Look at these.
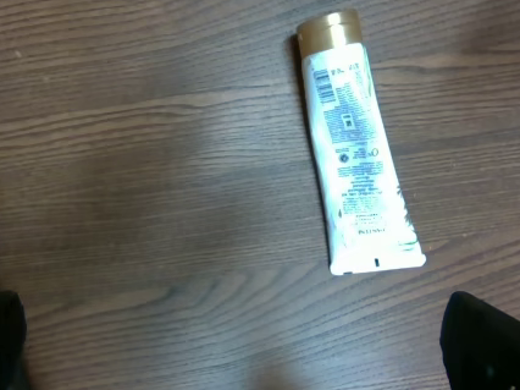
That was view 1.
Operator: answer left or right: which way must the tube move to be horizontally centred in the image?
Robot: left
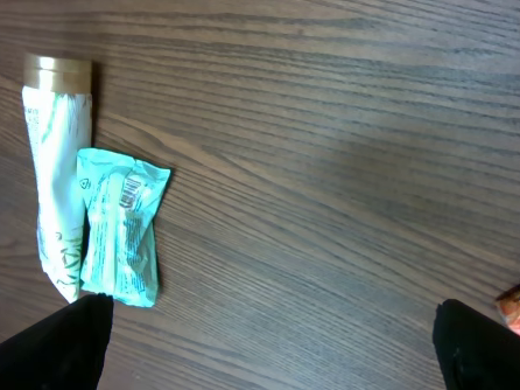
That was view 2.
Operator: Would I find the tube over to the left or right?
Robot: left
